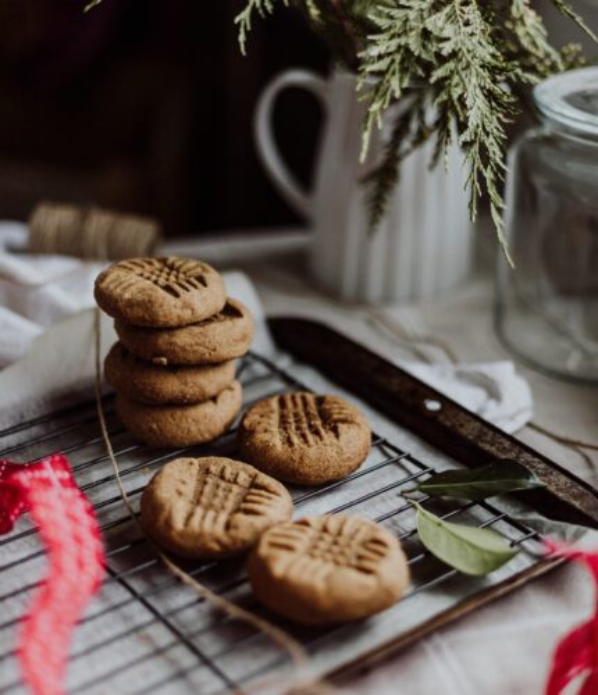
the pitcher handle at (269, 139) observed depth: 871 mm
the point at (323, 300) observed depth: 858 mm
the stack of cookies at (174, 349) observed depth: 663 mm
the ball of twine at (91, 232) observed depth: 849 mm
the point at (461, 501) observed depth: 664 mm
